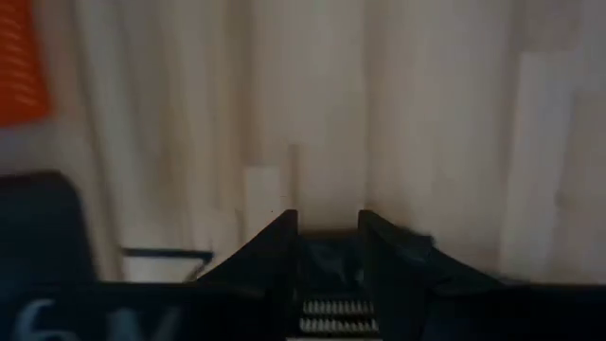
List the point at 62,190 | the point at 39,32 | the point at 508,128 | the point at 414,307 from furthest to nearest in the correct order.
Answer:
the point at 39,32, the point at 508,128, the point at 62,190, the point at 414,307

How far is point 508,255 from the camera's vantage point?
324 mm

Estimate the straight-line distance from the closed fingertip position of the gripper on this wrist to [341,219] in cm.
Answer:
23.5

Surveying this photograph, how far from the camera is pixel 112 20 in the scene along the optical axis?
0.328 meters

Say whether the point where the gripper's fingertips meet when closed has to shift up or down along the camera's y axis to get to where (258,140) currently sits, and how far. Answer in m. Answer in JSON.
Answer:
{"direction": "up", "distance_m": 0.055}

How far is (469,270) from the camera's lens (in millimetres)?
66

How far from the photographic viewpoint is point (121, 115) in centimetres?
34.8

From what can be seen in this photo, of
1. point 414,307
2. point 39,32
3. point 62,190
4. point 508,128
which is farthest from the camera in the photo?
point 39,32

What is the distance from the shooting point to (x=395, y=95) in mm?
305

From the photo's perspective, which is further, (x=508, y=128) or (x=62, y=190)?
(x=508, y=128)

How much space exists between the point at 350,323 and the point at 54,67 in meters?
0.439

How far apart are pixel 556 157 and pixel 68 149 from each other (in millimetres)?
537

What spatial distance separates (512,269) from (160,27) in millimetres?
457

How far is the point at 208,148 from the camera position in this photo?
1.125 feet

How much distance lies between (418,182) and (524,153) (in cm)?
10.5

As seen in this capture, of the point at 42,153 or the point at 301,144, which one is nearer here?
the point at 301,144

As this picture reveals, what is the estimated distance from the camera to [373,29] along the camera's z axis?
0.966 feet

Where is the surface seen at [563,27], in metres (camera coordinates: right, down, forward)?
(0.233, -0.131, 0.273)

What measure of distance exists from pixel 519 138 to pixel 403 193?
0.402 feet

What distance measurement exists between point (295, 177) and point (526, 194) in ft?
0.781

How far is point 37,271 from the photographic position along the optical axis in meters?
0.173

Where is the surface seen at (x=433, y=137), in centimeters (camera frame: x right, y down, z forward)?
(13.0, -3.6, 30.9)

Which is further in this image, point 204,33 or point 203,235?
point 203,235

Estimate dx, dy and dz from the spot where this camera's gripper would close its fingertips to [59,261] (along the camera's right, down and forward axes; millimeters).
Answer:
(-161, 35, 77)

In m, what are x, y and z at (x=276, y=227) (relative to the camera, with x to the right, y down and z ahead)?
(-0.008, 0.016, 0.088)

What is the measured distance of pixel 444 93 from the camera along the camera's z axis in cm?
29.8

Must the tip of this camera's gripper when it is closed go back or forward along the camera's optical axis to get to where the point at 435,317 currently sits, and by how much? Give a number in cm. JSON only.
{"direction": "back", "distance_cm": 5.0}
